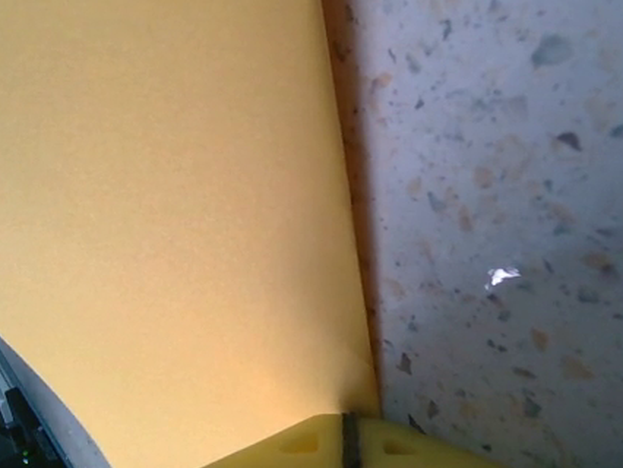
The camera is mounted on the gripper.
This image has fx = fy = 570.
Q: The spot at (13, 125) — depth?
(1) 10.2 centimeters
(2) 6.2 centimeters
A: (1)
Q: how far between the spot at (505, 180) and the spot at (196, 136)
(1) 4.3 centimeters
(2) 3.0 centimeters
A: (1)
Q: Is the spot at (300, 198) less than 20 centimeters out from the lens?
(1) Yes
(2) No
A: (1)
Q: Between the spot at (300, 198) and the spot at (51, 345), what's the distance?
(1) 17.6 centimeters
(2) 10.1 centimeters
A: (2)
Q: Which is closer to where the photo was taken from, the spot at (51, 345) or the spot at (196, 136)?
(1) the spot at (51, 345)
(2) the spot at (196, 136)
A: (2)
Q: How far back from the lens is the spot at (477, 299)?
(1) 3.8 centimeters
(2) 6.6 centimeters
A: (2)
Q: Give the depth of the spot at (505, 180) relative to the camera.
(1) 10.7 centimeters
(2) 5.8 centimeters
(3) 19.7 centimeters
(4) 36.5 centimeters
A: (2)
